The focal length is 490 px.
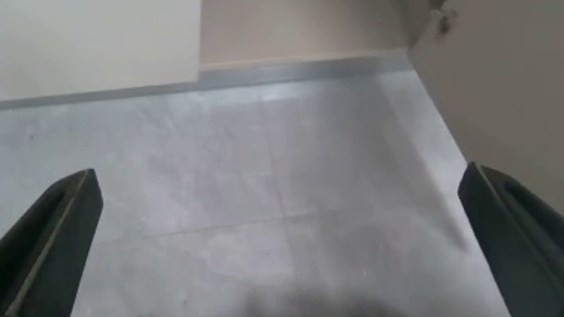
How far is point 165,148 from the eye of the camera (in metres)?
0.82

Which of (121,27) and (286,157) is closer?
(121,27)

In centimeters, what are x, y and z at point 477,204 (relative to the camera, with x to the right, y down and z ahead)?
(5.1, 1.2, 13.0)

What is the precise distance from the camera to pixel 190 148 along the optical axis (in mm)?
825

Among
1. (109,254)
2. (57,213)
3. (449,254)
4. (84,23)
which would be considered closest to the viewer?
(57,213)

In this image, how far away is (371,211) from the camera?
860mm

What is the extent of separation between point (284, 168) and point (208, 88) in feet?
0.62

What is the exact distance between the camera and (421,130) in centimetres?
92.9

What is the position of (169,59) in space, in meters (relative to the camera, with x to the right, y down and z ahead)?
(-0.155, -0.136, 0.672)

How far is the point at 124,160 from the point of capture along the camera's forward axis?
0.80 m

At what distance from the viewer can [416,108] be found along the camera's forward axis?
0.94 meters

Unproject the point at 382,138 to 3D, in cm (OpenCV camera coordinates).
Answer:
(18.0, -3.5, 90.7)

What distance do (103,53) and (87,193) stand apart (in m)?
0.55

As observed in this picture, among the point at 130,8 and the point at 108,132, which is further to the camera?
the point at 108,132

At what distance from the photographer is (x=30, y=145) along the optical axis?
771 mm

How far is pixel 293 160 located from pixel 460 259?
34.2 cm

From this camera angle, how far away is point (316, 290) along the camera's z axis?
2.602 feet

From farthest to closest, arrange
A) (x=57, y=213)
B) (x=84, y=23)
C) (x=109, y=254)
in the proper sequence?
(x=109, y=254) > (x=84, y=23) > (x=57, y=213)

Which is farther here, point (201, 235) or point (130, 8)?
point (201, 235)

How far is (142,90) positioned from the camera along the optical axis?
2.516ft

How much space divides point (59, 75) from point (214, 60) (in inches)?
8.40

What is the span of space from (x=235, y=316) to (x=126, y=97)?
0.41 metres

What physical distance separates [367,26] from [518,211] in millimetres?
709
